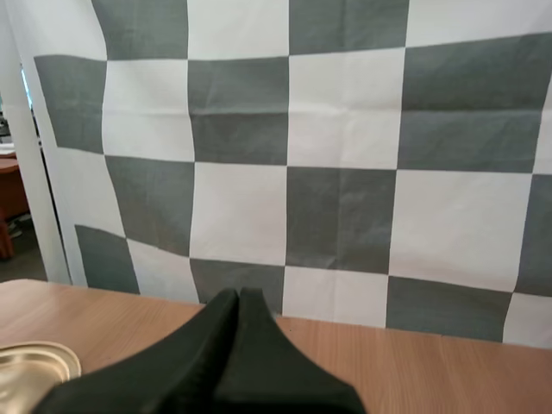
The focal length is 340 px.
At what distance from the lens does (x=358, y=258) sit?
49.5cm

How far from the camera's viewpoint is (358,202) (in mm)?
476

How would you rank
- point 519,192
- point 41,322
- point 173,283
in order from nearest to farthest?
1. point 519,192
2. point 41,322
3. point 173,283

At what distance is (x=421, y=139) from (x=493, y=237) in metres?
0.157

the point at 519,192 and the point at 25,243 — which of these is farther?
the point at 25,243

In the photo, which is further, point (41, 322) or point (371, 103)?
point (41, 322)

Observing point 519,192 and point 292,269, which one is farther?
point 292,269

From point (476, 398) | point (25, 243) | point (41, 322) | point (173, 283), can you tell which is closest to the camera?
point (476, 398)

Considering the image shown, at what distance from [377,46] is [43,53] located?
0.548 meters

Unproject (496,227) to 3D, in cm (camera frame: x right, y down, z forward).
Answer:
(27.8, 2.1, 42.2)

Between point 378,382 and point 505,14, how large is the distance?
17.40 inches

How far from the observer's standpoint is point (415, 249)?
466 millimetres

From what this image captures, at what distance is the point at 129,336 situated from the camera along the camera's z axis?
0.461 meters

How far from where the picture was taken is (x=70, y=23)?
53.0 cm

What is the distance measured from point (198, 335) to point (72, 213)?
70.5cm

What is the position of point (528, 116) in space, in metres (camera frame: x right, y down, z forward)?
(0.294, -0.111, 0.388)

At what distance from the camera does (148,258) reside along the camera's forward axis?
0.600 metres

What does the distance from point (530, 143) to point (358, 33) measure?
24.9cm

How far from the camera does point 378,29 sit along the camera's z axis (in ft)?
1.371

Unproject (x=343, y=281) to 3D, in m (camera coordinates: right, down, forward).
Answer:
(0.100, 0.108, 0.509)

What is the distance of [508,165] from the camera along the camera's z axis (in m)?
0.405

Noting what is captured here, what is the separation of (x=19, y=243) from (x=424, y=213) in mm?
2647

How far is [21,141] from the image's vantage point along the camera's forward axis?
0.630 metres
